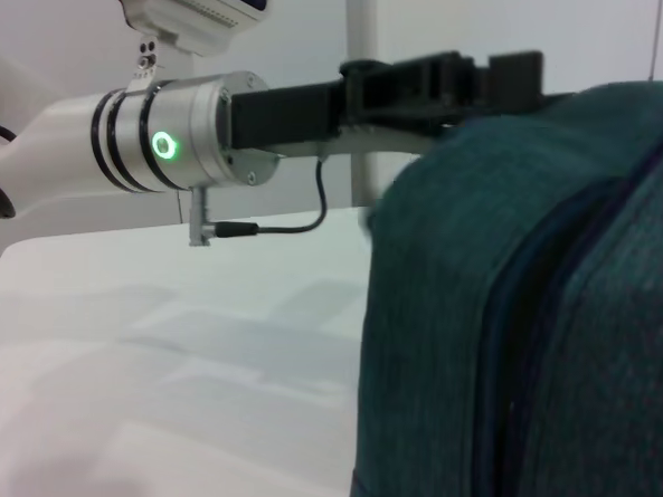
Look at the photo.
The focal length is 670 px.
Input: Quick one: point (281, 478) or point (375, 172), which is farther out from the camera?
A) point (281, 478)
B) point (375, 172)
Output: B) point (375, 172)
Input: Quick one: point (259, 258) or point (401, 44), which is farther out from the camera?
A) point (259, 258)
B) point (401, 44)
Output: B) point (401, 44)
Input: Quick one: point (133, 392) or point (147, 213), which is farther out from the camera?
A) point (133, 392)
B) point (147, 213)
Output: B) point (147, 213)
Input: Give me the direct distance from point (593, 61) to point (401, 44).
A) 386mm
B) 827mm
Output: A) 386mm
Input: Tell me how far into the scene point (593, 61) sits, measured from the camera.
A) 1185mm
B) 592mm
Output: B) 592mm
